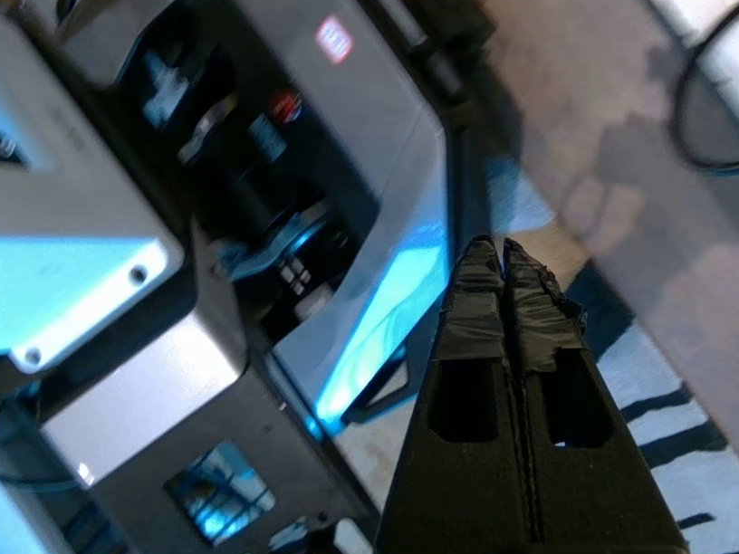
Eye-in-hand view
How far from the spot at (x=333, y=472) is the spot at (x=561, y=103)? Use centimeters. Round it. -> 48 cm
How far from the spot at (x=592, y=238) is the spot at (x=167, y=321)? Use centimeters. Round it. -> 48 cm
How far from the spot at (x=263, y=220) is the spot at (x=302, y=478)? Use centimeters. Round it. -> 35 cm
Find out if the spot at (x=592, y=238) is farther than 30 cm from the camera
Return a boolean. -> true
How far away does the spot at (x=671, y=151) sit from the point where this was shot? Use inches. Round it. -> 24 in
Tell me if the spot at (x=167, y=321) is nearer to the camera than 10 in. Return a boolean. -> false
